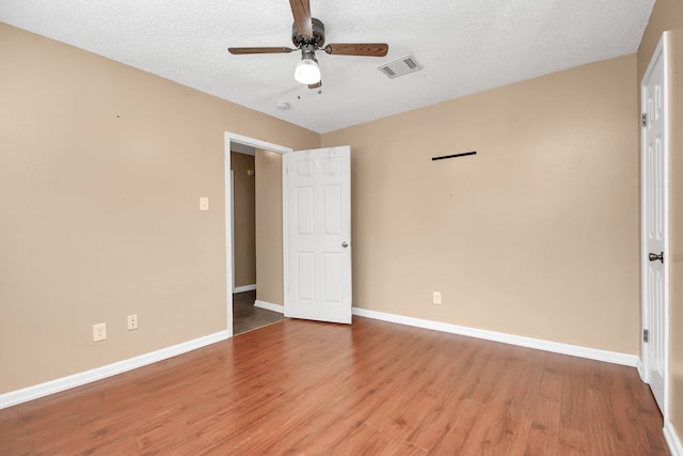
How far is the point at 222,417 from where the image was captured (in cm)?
185

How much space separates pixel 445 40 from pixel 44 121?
9.46 ft

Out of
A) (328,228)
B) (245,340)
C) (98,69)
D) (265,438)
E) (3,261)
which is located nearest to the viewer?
(265,438)

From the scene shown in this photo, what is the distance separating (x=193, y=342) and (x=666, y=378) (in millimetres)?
3414

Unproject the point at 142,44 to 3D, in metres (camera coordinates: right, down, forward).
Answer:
(-1.46, -1.35, 2.22)

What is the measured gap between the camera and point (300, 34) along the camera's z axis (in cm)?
178

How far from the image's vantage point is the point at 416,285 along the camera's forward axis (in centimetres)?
348

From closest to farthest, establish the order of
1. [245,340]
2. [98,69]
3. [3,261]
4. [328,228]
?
[3,261] < [98,69] < [245,340] < [328,228]

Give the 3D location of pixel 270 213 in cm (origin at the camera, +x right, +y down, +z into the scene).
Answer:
(-98, -21, 419)

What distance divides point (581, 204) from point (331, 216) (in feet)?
7.92

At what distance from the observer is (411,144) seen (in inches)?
138

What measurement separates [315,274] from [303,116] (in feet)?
6.35

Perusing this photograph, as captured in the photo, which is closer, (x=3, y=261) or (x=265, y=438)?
(x=265, y=438)

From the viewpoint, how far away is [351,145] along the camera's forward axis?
403 cm

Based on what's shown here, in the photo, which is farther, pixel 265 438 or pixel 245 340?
pixel 245 340

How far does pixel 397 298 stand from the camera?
3.62 m

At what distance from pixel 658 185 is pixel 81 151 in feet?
12.9

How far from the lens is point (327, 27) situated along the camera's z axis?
6.56ft

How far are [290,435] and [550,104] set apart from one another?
128 inches

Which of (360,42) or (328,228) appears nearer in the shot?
(360,42)

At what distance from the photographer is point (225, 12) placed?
188cm

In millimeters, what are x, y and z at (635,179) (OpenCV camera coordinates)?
(2304, -376, 2371)

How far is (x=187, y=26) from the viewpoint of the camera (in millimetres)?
2006
